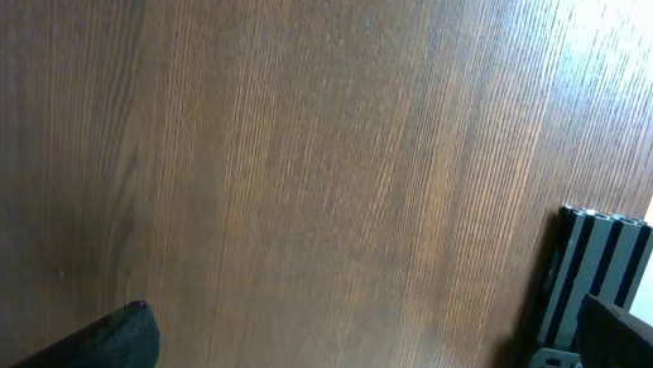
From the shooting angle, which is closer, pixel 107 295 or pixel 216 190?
pixel 216 190

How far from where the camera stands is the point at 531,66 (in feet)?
0.896

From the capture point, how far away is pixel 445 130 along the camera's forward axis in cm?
29.0

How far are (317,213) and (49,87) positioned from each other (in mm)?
219

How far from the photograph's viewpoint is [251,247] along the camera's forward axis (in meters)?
0.327

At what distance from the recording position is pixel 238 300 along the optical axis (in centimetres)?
33.9

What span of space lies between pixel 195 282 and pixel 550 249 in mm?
280

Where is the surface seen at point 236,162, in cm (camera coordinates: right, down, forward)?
(-6.7, -1.6, 31.2)

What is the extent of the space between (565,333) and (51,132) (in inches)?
16.36

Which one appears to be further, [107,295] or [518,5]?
[107,295]

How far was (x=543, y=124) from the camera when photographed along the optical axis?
281mm

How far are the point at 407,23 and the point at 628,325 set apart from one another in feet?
0.802

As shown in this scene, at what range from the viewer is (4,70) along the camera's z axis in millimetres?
313

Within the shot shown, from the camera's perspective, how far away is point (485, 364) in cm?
33.0

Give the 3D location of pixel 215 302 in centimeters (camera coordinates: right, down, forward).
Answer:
(-9.0, 9.7, 34.2)

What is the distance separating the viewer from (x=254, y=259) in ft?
1.080

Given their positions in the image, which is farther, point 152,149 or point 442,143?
point 152,149

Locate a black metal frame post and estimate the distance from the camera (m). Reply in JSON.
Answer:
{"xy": [595, 278], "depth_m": 0.287}
